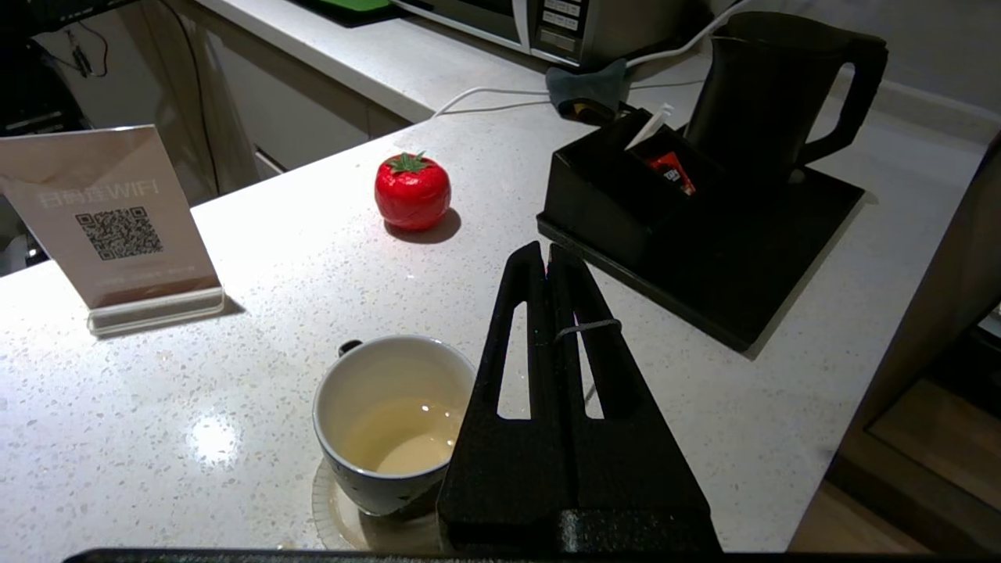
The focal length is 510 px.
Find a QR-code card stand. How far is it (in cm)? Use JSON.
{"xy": [118, 227], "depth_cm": 37.6}
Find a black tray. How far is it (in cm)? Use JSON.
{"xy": [735, 274], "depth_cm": 49.5}
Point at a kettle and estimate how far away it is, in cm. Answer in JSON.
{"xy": [770, 87], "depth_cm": 49.5}
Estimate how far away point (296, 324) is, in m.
0.427
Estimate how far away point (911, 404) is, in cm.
134.1
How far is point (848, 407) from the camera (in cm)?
40.7
